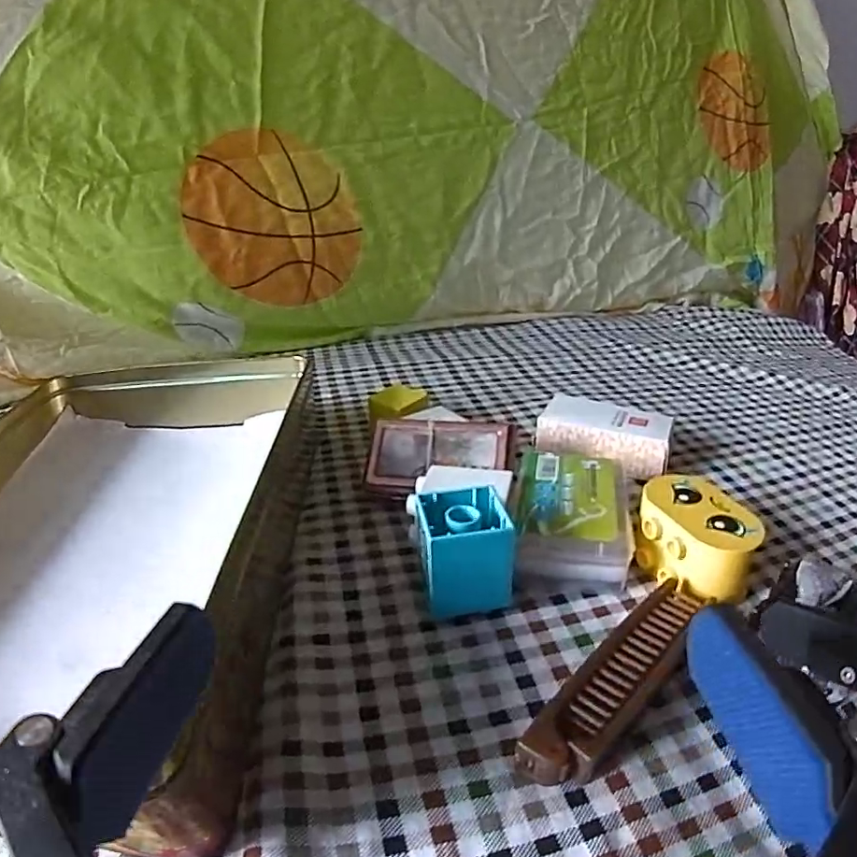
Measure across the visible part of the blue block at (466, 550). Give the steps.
Actual size ≈ 3.4 cm
Edges: (422, 558), (515, 543)
Size in pixels = √((515 - 422)² + (558 - 543)²) = 94 px
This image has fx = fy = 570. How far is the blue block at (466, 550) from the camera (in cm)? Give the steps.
Depth = focal length × actual size / size in pixels = 570 × 3.4 / 94 = 20.6 cm
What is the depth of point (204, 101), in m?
0.368
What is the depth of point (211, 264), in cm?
43.1
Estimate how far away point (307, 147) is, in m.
0.419
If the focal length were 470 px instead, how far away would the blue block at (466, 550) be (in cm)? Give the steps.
Depth = focal length × actual size / size in pixels = 470 × 3.4 / 94 = 17.0 cm
